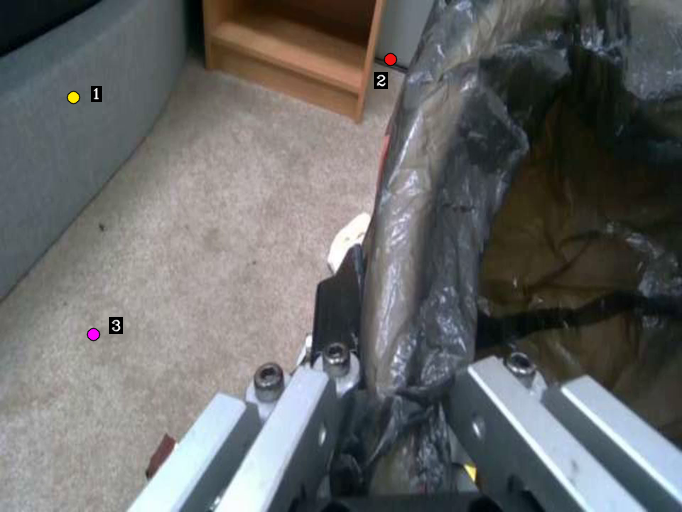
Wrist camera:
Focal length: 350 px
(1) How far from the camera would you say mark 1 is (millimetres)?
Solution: 466 millimeters
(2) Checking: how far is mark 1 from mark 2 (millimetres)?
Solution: 833 millimeters
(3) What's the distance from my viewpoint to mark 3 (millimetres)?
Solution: 443 millimeters
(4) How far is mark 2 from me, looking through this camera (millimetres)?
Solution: 1056 millimeters
